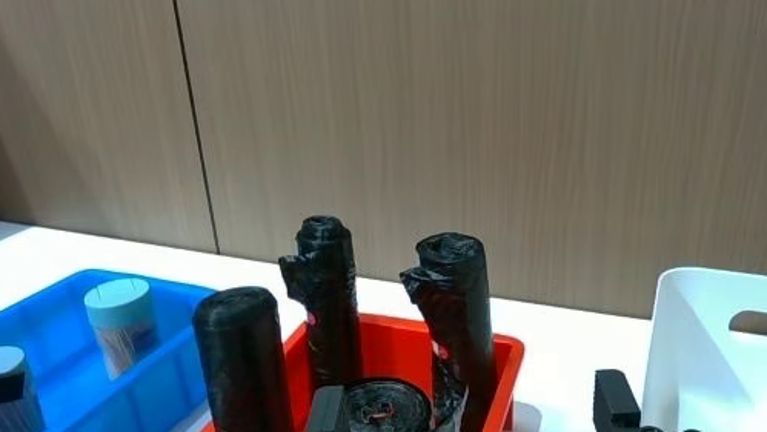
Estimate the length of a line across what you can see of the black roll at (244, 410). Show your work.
Actual size ≈ 4.2 cm
Opposite edges: (212, 416), (288, 404)
Apparent size = sqrt((288 - 212)^2 + (416 - 404)^2) = 77 px
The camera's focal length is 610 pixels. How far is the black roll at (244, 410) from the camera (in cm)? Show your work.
Distance from the camera = focal length * actual size / apparent size = 610 * 4.2 / 77 = 33.3 cm
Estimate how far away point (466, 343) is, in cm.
40.4
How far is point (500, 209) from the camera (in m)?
0.624
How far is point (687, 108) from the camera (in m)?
0.534
